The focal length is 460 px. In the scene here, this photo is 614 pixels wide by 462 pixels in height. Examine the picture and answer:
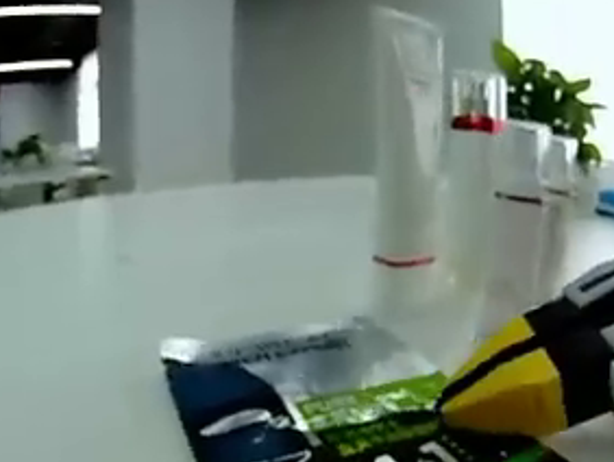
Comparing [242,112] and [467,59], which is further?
[242,112]

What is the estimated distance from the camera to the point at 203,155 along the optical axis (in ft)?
9.63

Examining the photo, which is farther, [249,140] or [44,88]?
[44,88]

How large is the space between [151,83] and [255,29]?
1.38m

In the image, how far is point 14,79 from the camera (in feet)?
14.24

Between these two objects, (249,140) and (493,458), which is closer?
(493,458)

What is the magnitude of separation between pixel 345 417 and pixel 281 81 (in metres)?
3.55

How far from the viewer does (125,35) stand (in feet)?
8.40

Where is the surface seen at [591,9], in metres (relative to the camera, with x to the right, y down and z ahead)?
(1.531, -1.235, 1.932)

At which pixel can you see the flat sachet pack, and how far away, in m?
[377, 460], 0.137 m

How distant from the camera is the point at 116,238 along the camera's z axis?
19.16 inches

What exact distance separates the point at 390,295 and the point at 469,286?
0.298ft

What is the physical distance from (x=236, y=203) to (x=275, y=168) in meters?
2.94

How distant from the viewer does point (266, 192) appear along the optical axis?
90.4 cm

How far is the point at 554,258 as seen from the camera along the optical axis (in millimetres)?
313

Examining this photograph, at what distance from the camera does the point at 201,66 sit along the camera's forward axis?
2.83m

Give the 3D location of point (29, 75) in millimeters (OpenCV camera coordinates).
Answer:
(-3098, -1932, 4442)

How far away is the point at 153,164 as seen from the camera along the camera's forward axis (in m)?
2.70
